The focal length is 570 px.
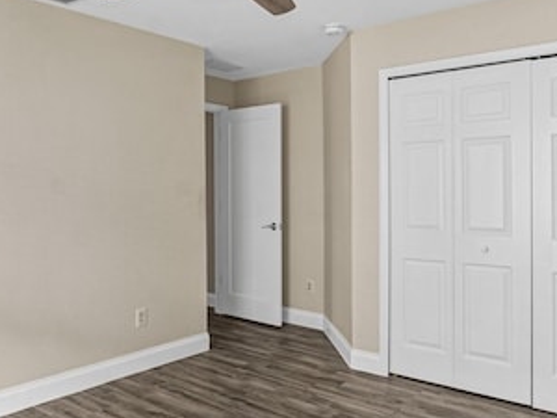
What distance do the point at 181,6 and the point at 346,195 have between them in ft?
5.86

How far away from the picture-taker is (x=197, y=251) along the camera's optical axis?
445 centimetres

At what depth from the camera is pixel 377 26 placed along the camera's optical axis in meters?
3.84

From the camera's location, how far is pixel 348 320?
4286 millimetres

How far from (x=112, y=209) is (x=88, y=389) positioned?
1.17 metres

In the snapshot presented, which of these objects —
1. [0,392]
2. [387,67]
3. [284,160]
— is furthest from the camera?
[284,160]

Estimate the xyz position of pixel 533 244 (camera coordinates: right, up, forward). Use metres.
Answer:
(1.48, -0.20, 3.29)

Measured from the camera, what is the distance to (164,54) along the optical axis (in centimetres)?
412

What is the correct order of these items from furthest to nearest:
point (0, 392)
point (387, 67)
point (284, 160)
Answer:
point (284, 160)
point (387, 67)
point (0, 392)

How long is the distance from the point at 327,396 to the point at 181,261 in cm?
151

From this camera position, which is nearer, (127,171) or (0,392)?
(0,392)

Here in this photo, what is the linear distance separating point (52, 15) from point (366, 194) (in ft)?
7.68

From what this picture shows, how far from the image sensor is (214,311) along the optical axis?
5838 millimetres

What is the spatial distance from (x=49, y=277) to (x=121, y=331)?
68cm

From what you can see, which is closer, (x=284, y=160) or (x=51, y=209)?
(x=51, y=209)

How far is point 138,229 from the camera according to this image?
13.1 ft

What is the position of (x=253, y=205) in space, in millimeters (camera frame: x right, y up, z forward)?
(-240, 39, 5401)

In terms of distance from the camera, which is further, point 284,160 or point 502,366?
point 284,160

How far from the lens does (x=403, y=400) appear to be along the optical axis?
346 centimetres

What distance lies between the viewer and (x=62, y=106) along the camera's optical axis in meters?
3.51

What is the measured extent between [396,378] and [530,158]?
1.67 meters

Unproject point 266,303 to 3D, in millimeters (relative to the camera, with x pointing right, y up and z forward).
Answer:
(-115, -887, 5344)

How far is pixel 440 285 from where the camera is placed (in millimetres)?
3671
